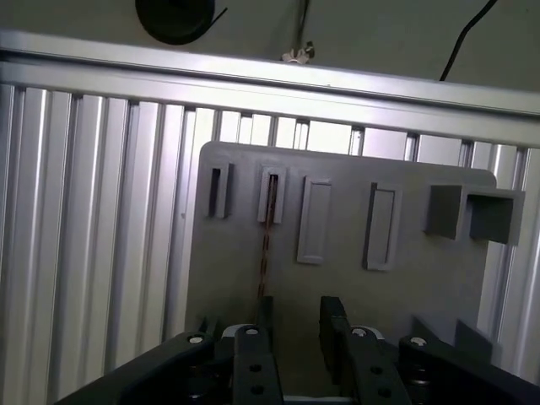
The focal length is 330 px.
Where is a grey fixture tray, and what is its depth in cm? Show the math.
Pixel: (385, 235)
Edges: (191, 261), (481, 291)
Size in the image = √((481 − 191)² + (291 − 261)²) = 292 px
Physical size ≈ 20.6 cm
Distance from the camera = focal length × physical size / size in the image = 330 × 20.6 / 292 = 23.3 cm
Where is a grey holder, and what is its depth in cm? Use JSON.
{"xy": [486, 213], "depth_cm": 21.7}
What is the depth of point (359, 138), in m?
0.235
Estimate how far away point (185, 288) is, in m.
0.239
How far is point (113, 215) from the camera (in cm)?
23.6
